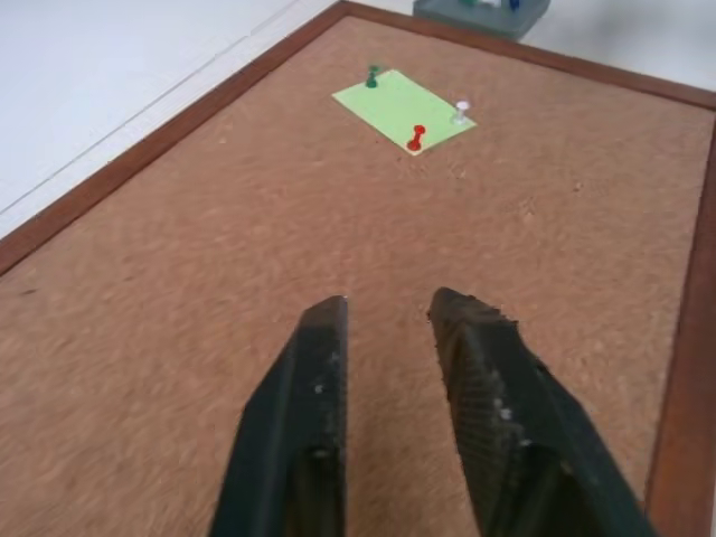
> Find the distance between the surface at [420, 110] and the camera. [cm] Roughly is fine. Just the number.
26
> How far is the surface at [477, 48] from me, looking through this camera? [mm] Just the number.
307
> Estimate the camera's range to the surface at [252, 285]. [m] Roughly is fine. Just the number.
0.19
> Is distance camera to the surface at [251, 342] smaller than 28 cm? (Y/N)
Y
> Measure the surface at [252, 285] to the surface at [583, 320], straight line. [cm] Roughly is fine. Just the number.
14
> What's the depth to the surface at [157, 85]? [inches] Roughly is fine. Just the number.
12
